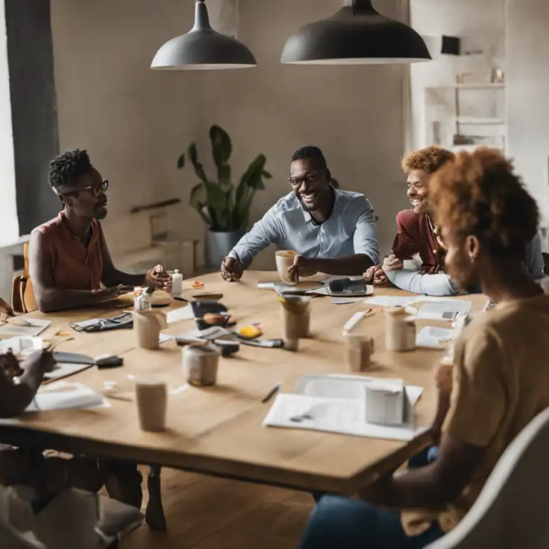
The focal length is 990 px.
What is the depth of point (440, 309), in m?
3.307
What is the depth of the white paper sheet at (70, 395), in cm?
236.1
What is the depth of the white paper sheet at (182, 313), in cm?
333.2
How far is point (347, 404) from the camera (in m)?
2.246
